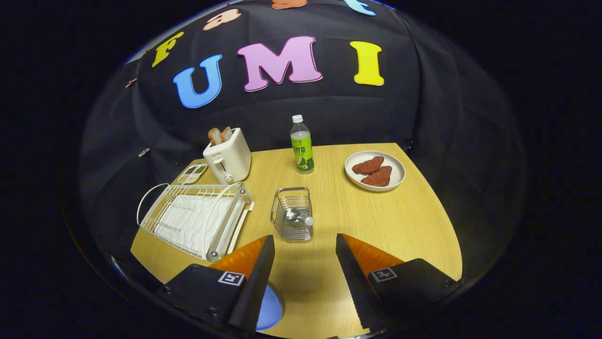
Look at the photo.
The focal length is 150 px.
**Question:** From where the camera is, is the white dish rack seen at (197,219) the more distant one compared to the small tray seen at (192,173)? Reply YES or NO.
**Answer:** NO

